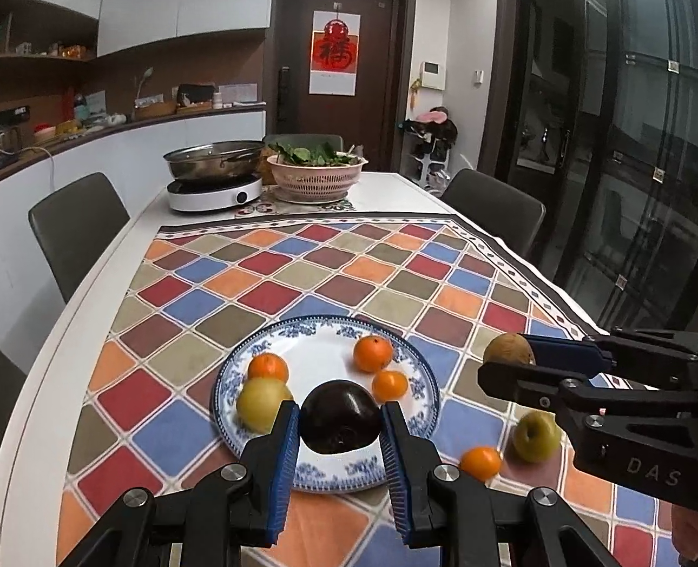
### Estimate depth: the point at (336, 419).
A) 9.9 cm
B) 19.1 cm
A) 9.9 cm

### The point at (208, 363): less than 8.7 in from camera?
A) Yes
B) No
B) No

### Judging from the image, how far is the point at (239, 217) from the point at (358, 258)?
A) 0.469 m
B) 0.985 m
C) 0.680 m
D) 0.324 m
D) 0.324 m

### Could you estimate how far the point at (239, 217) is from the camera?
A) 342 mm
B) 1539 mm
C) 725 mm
C) 725 mm

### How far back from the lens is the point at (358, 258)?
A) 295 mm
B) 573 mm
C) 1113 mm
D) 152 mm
B) 573 mm

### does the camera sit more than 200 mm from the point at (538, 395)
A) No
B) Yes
A) No

